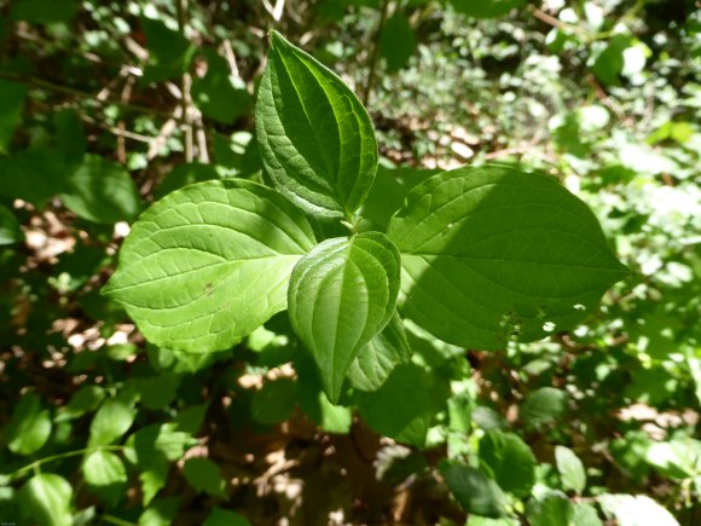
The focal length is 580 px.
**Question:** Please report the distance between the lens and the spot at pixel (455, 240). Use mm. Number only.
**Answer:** 179

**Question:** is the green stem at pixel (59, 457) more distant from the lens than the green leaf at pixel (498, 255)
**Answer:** yes

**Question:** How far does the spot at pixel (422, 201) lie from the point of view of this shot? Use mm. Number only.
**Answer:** 181

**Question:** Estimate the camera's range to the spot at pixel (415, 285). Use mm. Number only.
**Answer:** 186

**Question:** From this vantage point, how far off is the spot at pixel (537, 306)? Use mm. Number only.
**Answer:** 172

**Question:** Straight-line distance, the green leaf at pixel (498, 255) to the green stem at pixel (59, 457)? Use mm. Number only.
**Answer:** 233

